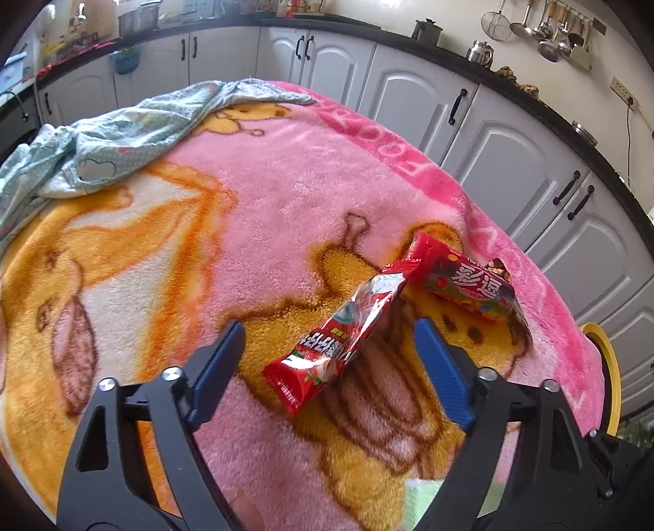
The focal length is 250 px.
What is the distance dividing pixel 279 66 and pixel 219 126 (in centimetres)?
115.0

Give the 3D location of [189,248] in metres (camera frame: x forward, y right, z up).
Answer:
(0.153, -0.094, 0.008)

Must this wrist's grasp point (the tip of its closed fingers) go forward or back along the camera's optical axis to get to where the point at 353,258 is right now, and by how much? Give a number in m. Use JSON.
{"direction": "forward", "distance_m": 0.045}

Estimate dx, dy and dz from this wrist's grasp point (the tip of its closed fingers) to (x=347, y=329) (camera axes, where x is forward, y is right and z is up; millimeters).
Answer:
(-6, 10, -1)

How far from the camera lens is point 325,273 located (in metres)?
0.16

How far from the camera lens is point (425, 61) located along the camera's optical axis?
55.8 cm

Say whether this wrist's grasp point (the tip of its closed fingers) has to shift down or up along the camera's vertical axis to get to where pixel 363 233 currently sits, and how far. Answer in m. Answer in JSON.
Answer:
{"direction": "up", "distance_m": 0.055}

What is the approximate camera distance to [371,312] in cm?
13.2

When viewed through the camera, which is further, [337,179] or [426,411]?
[337,179]

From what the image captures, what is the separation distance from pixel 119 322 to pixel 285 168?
18.9cm

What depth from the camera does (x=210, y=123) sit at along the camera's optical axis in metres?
0.27

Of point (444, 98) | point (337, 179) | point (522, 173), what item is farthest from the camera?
point (444, 98)

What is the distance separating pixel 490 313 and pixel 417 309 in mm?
58

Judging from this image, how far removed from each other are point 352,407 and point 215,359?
7.7cm

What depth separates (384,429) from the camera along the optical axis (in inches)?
4.32

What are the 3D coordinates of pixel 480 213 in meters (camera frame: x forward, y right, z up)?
(0.256, 0.181, 0.055)

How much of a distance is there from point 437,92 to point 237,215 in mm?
760

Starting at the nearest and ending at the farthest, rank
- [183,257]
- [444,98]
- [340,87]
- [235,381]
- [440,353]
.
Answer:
[440,353]
[235,381]
[183,257]
[444,98]
[340,87]

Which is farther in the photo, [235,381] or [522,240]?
[522,240]

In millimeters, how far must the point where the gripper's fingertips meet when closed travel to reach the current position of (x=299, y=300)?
26

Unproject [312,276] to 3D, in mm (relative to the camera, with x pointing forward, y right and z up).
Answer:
(159, -9, -11)

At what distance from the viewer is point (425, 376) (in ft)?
0.43

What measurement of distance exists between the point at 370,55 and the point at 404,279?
3.053ft

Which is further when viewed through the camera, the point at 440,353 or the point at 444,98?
the point at 444,98

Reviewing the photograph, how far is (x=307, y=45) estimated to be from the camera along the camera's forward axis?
831mm

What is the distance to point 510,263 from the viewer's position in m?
0.21

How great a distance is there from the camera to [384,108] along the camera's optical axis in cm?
77.4
